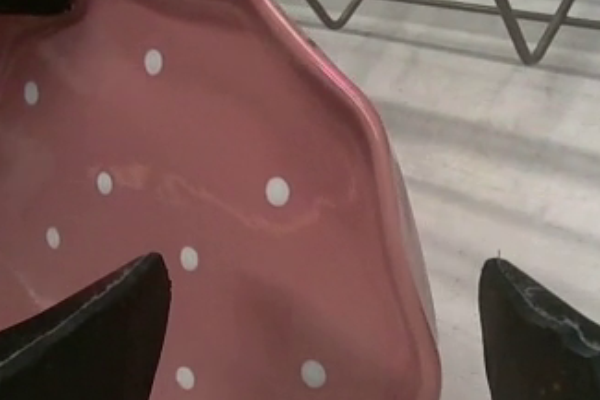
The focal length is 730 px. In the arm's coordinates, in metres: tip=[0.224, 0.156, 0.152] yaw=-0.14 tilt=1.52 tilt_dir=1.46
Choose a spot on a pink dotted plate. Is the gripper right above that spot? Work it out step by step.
Pink dotted plate: pixel (168, 220)
Going straight down, the gripper lands at: (342, 293)
Error right in the picture ≈ -0.047 m
Error up in the picture ≈ 0.029 m
Picture right, in the arm's axes = (cos(yaw), sin(yaw)) = (cos(-0.14), sin(-0.14)) = (0.990, -0.140)
Picture up, in the arm's axes = (-sin(yaw), cos(yaw)) = (0.140, 0.990)
Move = error right * picture right + error up * picture up = -0.047 * (0.990, -0.140) + 0.029 * (0.140, 0.990) = (-0.042, 0.035) m
Target = tip + move = (0.224, 0.156) + (-0.042, 0.035) = (0.182, 0.191) m
Length of the move = sqrt((-0.042)^2 + 0.035^2) = 0.055 m
Lined up (within 0.02 m)? 0.055 >= 0.02, so no
